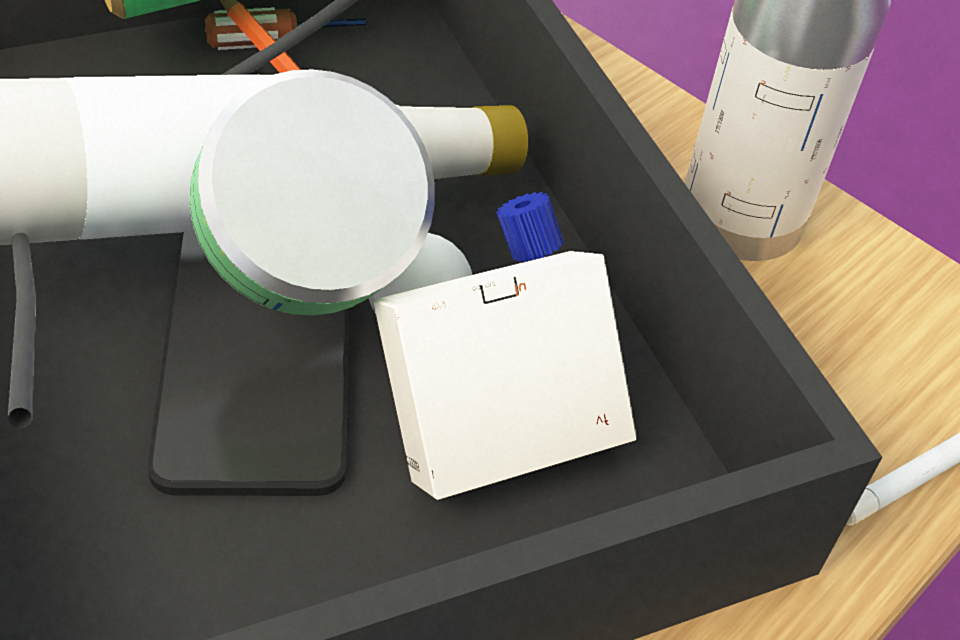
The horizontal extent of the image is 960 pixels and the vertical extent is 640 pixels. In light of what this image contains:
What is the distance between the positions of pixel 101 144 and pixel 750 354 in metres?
0.243

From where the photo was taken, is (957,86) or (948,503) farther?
(957,86)

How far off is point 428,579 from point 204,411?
0.488 ft

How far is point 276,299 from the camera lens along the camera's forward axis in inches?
18.11

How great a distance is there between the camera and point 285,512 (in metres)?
0.478

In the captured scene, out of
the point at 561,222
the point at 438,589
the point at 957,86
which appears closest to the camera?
the point at 438,589

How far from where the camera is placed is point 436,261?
51.1cm

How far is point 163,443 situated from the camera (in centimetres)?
48.3

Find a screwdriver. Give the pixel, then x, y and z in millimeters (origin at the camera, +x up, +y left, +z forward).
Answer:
(269, 18), at (148, 104, 643)

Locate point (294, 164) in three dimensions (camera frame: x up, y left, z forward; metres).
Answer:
(0.054, 0.065, 0.456)

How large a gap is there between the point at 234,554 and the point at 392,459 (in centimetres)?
7.0

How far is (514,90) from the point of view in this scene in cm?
61.6

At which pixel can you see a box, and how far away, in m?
(506,371), 0.469 m

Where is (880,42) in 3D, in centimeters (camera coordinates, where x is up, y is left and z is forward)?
(48.9, -70.5, 230.0)

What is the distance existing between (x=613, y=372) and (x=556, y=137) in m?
0.143

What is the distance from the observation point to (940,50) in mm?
2300

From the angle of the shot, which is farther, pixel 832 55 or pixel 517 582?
pixel 832 55

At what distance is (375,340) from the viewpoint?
0.536m

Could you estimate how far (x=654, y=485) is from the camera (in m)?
0.500
